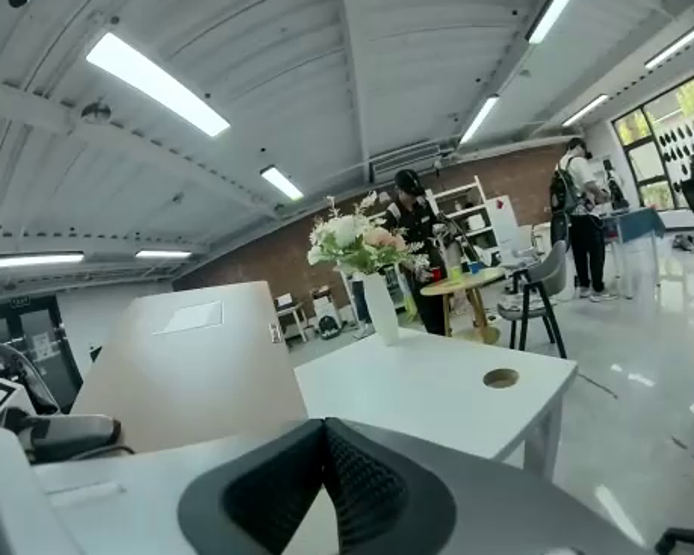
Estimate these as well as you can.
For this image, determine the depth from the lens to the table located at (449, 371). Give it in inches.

It's 16 in away.

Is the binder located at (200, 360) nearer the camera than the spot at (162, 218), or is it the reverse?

It looks like the binder located at (200, 360) is nearer.

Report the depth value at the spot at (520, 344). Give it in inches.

Somewhere near 49 in.

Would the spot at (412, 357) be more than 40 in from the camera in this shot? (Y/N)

N.

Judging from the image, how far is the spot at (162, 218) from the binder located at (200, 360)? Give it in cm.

Close to 415 cm.

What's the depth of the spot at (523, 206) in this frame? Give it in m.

I'd estimate 4.18 m.

